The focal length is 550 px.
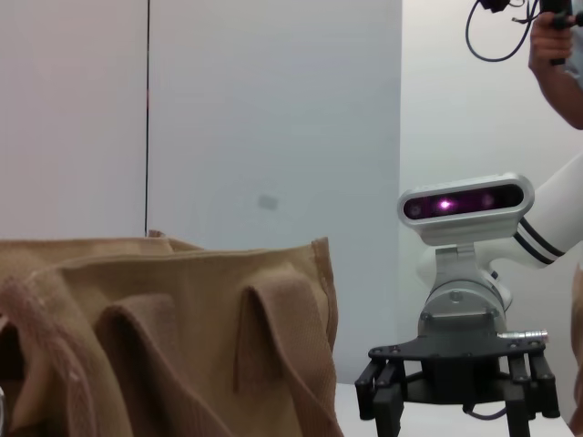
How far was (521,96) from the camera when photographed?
168.6 centimetres

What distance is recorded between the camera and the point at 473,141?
171.2 centimetres

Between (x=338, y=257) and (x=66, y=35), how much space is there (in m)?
0.49

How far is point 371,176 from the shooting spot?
87.1 centimetres

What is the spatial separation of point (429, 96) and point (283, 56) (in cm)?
96.0

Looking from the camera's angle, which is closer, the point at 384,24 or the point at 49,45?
the point at 49,45

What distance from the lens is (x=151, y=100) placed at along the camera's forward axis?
934 mm

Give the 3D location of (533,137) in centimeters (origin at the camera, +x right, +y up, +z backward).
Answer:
(74.6, 25.1, -168.6)

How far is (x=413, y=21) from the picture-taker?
1.77m

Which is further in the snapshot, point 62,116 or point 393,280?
point 393,280

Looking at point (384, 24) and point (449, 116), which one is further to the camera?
point (449, 116)

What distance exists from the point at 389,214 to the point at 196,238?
314mm

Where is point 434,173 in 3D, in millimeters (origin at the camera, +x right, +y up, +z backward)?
(462, 148, -1729)

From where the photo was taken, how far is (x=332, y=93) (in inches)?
34.69

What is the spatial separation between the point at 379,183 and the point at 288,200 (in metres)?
0.15

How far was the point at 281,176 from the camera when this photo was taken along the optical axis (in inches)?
35.03

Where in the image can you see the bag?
[183, 345]

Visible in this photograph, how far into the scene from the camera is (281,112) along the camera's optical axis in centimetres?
89.2
